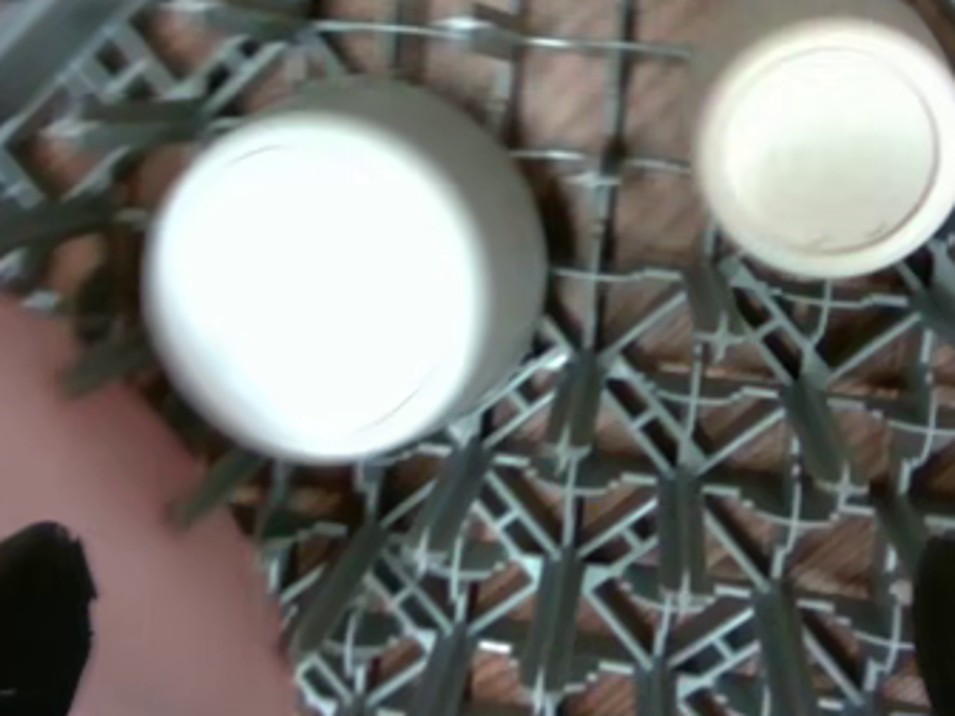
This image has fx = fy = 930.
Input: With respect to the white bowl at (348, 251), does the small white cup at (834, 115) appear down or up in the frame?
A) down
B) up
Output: B)
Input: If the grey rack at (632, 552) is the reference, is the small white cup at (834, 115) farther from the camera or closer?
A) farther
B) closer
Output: B)
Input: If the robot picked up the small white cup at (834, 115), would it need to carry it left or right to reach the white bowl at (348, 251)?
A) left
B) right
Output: A)
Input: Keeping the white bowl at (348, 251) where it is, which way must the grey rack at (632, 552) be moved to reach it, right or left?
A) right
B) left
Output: B)
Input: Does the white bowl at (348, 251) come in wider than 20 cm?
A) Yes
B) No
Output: B)
